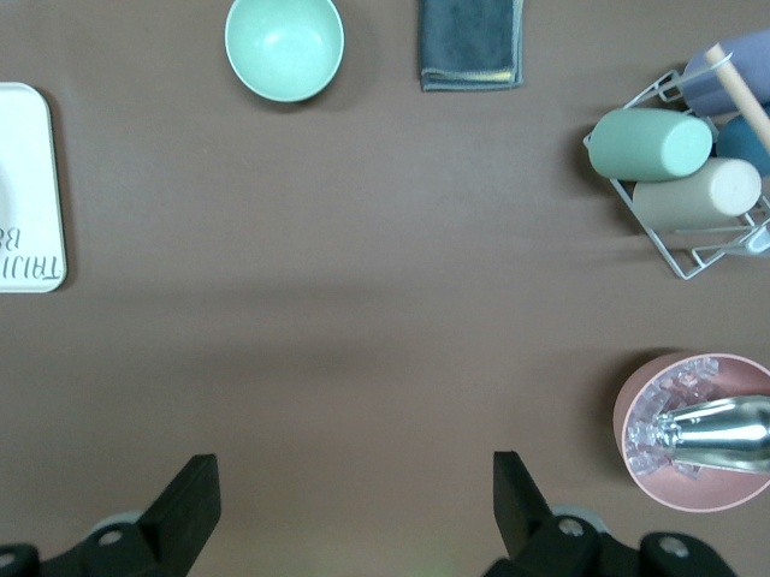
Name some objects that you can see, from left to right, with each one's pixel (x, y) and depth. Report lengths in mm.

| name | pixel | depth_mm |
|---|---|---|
| white rectangular tray | [33, 257] | 619 |
| mint green bowl | [286, 51] | 567 |
| blue folded towel | [466, 45] | 560 |
| mint green cup | [643, 144] | 457 |
| white wire rack | [688, 253] | 596 |
| pink bowl | [714, 491] | 579 |
| white cup | [722, 190] | 438 |
| wooden stick | [728, 75] | 414 |
| blue cup | [736, 140] | 498 |

